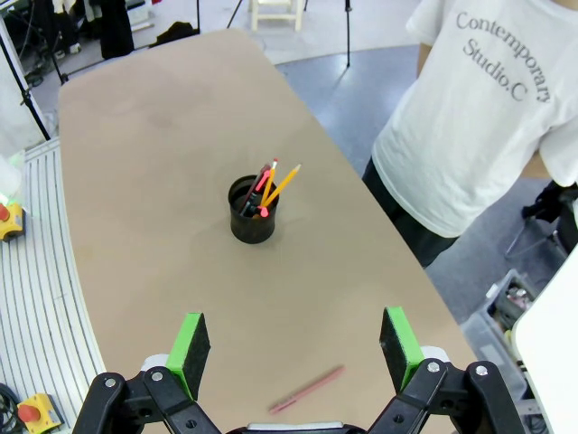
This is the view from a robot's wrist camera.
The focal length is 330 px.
Which of the two, the surface at (390,24) or the surface at (69,322), is further from the camera? Format: JSON
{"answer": "surface at (390,24)"}
Which of the two, the surface at (431,389) or the surface at (469,193), is further from the camera? Format: JSON
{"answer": "surface at (469,193)"}
Which of the two, the surface at (460,69) or the surface at (532,13), is further from the camera? Format: JSON
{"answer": "surface at (460,69)"}
Could you check if the surface at (170,40) is closer to the camera than 400 cm? Format: JSON
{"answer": true}
Please give distance of the surface at (390,24) from the surface at (460,69). [cm] No need to be exact. Format: JSON
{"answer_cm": 311}
How far is the surface at (469,193) from the surface at (69,322)? [cm] No need to be exact. Format: JSON
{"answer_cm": 94}
how far is the surface at (170,40) from the surface at (431,389) in real life
[cm] No need to be exact. Format: JSON
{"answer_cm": 249}
